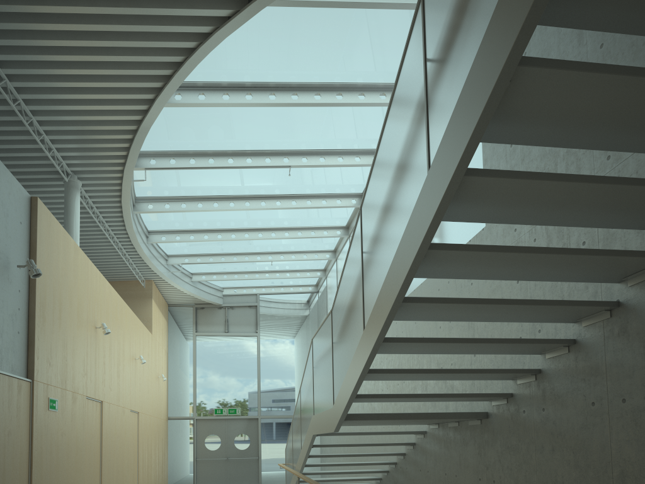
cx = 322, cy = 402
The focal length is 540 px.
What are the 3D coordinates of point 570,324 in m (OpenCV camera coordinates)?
(1.87, -0.58, 4.04)

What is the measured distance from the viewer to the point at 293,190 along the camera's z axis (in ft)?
33.4

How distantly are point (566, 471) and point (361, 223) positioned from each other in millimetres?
2464

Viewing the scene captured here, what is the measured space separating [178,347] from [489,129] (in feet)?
50.0

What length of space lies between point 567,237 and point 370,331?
1730 mm

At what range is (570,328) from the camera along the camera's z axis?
4.04m

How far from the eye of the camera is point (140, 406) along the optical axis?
1190cm

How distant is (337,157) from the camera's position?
349 inches

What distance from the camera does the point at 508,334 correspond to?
16.4ft

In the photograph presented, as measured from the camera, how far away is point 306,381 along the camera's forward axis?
25.1ft

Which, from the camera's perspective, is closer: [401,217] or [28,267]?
[401,217]

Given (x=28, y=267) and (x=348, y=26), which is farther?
(x=348, y=26)

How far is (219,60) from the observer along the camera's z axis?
20.9 feet

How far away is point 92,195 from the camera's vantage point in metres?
8.71

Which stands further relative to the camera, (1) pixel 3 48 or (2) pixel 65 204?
(2) pixel 65 204

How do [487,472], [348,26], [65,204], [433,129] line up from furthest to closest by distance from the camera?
1. [65,204]
2. [348,26]
3. [487,472]
4. [433,129]

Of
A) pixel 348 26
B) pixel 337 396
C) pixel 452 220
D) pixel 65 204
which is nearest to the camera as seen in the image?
pixel 452 220

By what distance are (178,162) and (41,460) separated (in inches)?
203

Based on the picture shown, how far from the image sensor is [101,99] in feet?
20.5

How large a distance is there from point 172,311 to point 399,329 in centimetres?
1028

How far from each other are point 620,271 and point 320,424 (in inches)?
143

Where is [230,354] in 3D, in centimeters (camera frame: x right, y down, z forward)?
(-288, -150, 1684)

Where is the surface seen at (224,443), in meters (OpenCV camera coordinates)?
(-3.05, 1.28, 16.66)
